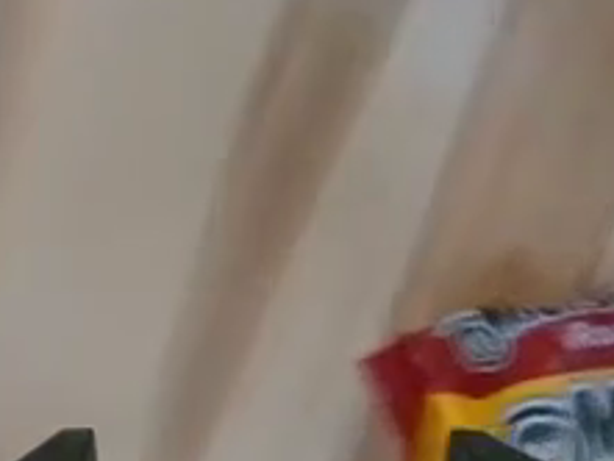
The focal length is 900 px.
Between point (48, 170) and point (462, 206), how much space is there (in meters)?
0.090

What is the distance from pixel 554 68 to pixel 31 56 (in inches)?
4.27

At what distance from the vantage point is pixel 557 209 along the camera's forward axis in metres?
0.204

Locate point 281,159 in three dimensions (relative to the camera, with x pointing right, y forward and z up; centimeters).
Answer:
(-0.6, 19.5, 1.5)

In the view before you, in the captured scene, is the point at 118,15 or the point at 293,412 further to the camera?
the point at 293,412

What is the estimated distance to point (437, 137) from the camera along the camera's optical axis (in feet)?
0.649

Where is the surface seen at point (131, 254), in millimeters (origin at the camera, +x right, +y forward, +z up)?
(-39, 197, -5)

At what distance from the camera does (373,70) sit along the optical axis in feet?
0.635

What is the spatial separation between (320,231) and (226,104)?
0.034 meters

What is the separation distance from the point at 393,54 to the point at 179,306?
70 millimetres

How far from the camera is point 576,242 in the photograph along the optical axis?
20.6cm

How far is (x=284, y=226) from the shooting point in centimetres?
19.8

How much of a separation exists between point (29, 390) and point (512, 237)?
11.4cm

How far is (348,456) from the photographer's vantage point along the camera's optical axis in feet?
0.689

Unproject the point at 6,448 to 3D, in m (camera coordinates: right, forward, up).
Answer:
(-0.071, 0.203, -0.051)

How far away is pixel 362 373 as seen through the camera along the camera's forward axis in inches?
8.13

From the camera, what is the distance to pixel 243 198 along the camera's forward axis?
0.196 meters

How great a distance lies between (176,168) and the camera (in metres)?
0.193
